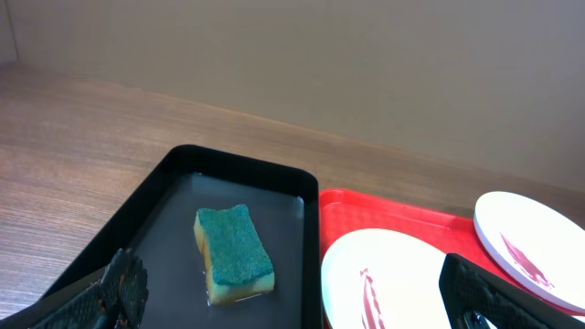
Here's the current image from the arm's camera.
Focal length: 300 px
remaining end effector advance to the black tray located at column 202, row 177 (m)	0.27
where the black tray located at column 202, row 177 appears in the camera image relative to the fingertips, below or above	above
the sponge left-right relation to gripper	left
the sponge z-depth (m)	0.25
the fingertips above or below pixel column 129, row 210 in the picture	below
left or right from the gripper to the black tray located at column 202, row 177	left
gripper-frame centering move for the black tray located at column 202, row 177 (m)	left by 0.12 / down by 0.11
